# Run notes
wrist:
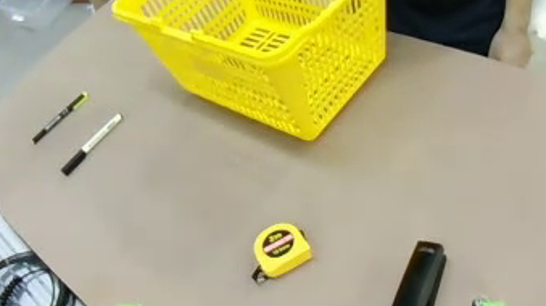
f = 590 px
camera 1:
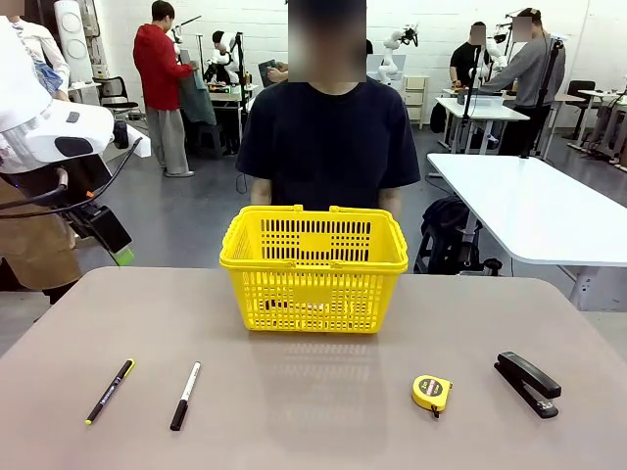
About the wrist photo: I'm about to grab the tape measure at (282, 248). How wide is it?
Around 6.3 cm.
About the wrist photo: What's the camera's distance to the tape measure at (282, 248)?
Around 66.7 cm.
